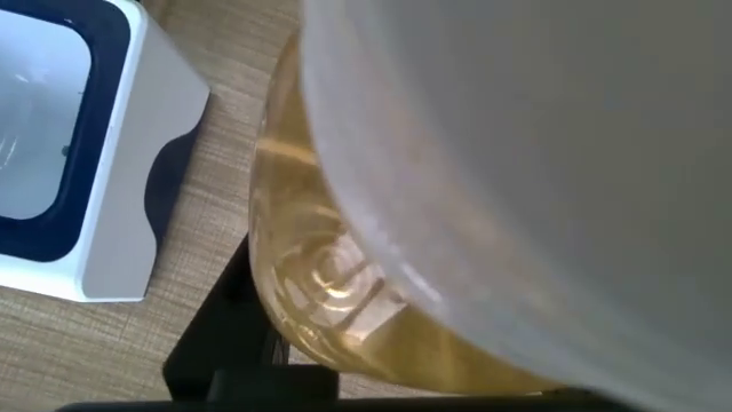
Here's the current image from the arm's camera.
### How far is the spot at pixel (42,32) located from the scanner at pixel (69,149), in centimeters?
approx. 4.2cm

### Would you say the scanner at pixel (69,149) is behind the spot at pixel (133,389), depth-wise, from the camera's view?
no

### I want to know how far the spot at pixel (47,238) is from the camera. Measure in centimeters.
approx. 12.3cm

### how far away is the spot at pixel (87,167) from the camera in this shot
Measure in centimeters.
approx. 12.7cm

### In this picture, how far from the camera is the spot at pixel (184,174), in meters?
approx. 0.179m

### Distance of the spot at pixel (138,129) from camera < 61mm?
no

